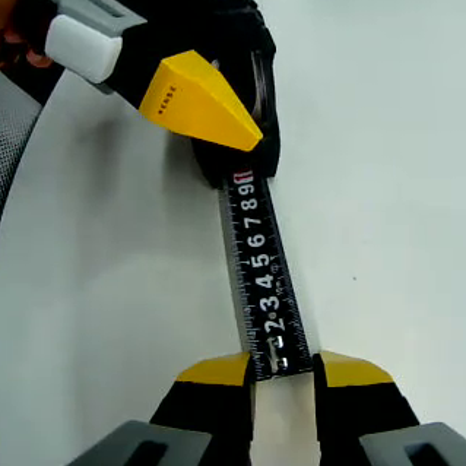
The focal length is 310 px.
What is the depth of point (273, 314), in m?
0.121
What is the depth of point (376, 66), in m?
0.228
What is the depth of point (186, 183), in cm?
17.4
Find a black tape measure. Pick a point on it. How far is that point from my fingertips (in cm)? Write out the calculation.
Where the fingertips would meet: pixel (286, 351), depth ~ 12.5 cm
Black tape measure: pixel (262, 284), depth ~ 12.7 cm
Ahead = object depth - fingertip depth = 12.7 - 12.5 = 0.2 cm
Right of the fingertips ~ -1.0 cm
Down from the fingertips ~ -3.1 cm
Straight-line distance = sqrt(ahead**2 + right**2 + down**2) = sqrt(0.2**2 + (-1.0)**2 + (-3.1)**2) = 3.3 cm
